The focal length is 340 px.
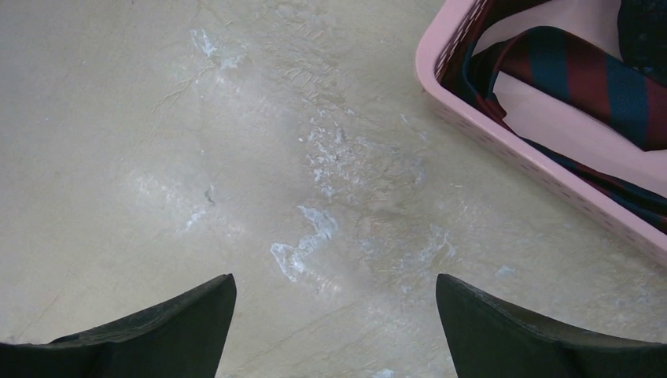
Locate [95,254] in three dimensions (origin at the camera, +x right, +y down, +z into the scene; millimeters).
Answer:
(-205, 51, 283)

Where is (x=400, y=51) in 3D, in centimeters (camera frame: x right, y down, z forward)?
(4.2, -9.8, 23.5)

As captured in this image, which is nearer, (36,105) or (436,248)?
(436,248)

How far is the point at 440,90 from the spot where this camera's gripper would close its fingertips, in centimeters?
9.6

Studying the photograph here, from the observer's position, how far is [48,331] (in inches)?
11.70

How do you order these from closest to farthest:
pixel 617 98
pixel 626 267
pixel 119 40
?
1. pixel 617 98
2. pixel 626 267
3. pixel 119 40

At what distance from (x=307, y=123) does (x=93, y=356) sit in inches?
8.05

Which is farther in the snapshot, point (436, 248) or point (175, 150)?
point (175, 150)

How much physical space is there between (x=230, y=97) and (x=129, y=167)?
0.10 metres

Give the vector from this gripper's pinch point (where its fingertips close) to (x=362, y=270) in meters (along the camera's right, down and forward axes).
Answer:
(0.020, 0.021, 0.106)

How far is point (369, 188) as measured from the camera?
246mm

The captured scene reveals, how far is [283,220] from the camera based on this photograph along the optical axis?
0.845 feet

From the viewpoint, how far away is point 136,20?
260 millimetres

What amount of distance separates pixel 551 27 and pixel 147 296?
348 millimetres

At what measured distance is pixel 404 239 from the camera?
24.6 cm

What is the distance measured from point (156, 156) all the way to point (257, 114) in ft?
0.29

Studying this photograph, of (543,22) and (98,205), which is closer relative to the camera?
(543,22)

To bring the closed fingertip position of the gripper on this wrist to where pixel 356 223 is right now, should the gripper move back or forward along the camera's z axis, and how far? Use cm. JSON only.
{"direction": "forward", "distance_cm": 10.4}

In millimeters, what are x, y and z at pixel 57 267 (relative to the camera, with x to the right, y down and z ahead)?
(-243, 64, 290)

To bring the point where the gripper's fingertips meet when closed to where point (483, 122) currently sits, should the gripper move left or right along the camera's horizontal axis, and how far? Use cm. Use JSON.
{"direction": "right", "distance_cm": 6.7}

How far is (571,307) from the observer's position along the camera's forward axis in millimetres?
235

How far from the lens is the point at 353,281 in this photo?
0.834 feet

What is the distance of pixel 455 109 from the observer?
0.15 meters

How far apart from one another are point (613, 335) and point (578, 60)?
0.609 feet

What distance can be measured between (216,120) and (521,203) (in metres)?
0.23

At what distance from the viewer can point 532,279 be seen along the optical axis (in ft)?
0.78

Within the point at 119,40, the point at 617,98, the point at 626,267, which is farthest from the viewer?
the point at 119,40
